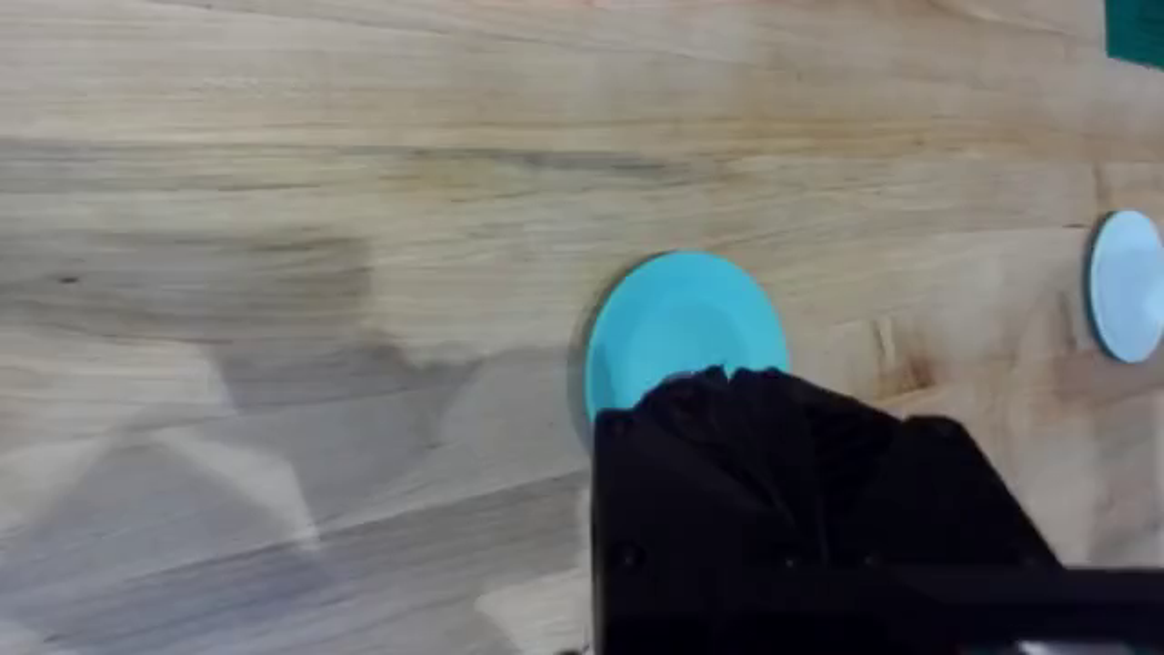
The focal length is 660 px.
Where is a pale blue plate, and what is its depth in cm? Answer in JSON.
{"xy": [1126, 288], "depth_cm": 49.8}
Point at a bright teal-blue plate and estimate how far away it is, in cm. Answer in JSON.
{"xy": [677, 326], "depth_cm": 30.3}
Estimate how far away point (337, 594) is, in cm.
23.5
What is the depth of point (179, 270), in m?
0.215
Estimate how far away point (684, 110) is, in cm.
31.3
